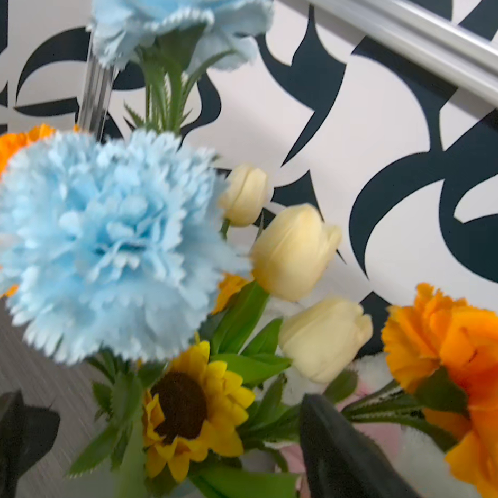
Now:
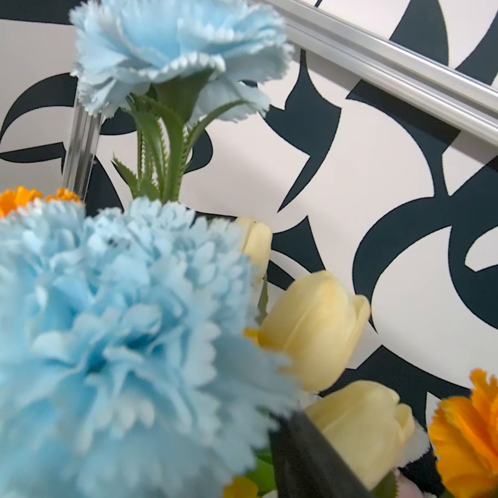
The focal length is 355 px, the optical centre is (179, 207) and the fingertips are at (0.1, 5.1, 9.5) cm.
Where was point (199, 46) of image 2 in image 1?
[192, 2]
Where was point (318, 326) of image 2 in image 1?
[295, 245]
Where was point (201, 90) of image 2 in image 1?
[198, 41]
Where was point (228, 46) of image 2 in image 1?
[216, 2]
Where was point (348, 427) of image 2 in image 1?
[316, 329]
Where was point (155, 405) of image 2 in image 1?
[140, 260]
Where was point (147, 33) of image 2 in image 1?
out of view
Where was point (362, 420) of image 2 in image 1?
[328, 324]
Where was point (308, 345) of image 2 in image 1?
[286, 260]
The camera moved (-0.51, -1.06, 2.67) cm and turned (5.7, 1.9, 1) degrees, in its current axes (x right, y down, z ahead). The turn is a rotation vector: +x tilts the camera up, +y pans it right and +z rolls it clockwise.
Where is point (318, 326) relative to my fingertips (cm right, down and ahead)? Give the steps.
In image 1: (295, 245)
Lens distortion: small, but non-square pixels can throw off triangulation
Depth ≈ 13.6 cm
Right of the camera ≈ 5.3 cm
Down from the camera ≈ 4.3 cm
Offset = (right, down, depth) − fingertips = (5.3, 4.3, 13.6) − (0.1, 5.1, 9.5) = (5.2, -0.8, 4.1) cm
Is that point where the fingertips would close? no
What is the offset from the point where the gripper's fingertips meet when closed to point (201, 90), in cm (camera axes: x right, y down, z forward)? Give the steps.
In image 1: (198, 41)
Lens distortion: small, but non-square pixels can throw off triangulation
Depth ≈ 10.9 cm
Right of the camera ≈ 0.7 cm
Down from the camera ≈ -3.3 cm
Offset = (right, down, depth) − fingertips = (0.7, -3.3, 10.9) − (0.1, 5.1, 9.5) = (0.6, -8.4, 1.4) cm
Is that point where the fingertips would close? no
